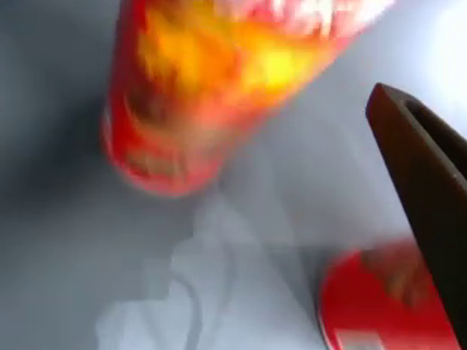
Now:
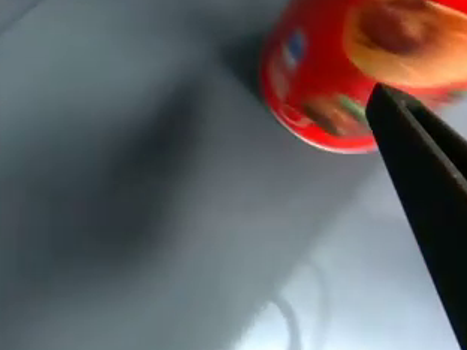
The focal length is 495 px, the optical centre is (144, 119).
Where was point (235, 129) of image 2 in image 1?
[88, 170]
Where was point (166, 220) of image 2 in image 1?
[26, 250]
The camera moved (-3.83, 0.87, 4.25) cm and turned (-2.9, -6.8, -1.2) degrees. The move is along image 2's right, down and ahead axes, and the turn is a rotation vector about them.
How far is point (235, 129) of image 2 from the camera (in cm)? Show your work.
In image 1: (88, 170)
Lens distortion: small
With the camera's turn undone = (88, 170) rotated by (2.9, 6.8, 1.2) degrees = (146, 144)
Disparity in x = 146 − 235 = -89 px
Pixels from centre = 146 − 144 = 2 px
Depth = (focal length × move right − pixels from centre × move ahead) ÷ disparity = (495 × (-3.83) − 2 × 4.25) ÷ (-89) = (-1895.85 − 8.5) ÷ (-89) = -1904.35 ÷ (-89) = 21.4 cm
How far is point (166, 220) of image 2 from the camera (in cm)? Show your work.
In image 1: (26, 250)
Lens distortion: small
With the camera's turn undone = (26, 250) rotated by (2.9, 6.8, 1.2) degrees = (85, 219)
Disparity in x = 85 − 166 = -81 px
Pixels from centre = 85 − 144 = -59 px
Depth = (focal length × move right − pixels from centre × move ahead) ÷ disparity = (495 × (-3.83) − (-59) × 4.25) ÷ (-81) = (-1895.85 − (-250.75)) ÷ (-81) = -1645.1 ÷ (-81) = 20.3 cm
